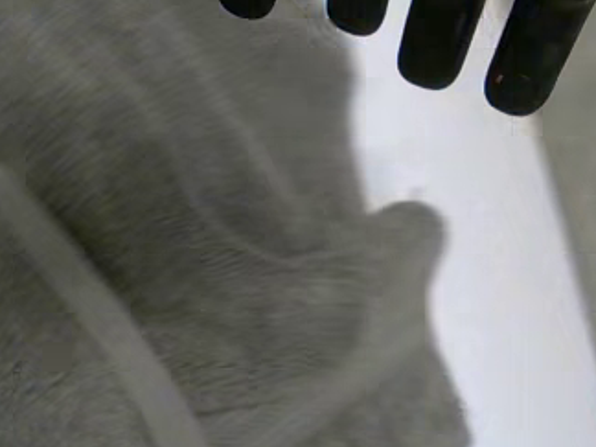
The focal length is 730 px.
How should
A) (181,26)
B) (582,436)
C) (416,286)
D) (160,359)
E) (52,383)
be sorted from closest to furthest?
(52,383) < (160,359) < (181,26) < (416,286) < (582,436)

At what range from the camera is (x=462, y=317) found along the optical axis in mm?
475

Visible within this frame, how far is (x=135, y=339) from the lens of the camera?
0.901 ft

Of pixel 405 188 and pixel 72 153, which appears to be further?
pixel 405 188

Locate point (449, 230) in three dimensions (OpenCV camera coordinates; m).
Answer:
(0.101, 0.005, 0.495)

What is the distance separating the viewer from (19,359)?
0.237m

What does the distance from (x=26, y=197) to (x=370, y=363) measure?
20.4cm

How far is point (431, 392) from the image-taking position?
16.59 inches

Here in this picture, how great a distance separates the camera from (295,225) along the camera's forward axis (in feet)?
1.207

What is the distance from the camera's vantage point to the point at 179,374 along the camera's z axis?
0.286m

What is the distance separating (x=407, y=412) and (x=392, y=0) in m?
0.293

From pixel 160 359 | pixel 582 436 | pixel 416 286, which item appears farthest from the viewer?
pixel 582 436

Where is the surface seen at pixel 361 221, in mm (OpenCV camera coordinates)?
(35, -1, 415)

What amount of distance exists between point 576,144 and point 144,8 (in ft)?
1.545

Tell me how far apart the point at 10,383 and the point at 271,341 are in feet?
0.423

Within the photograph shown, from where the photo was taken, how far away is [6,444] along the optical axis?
0.225 metres

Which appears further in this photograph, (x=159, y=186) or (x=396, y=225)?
(x=396, y=225)

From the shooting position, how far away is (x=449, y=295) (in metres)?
0.470

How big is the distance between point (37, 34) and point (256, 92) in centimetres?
12.5

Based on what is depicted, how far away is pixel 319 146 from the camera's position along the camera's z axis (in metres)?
0.403

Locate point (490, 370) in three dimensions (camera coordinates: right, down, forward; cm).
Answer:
(12.5, 9.6, 48.6)

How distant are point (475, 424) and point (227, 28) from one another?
0.908ft
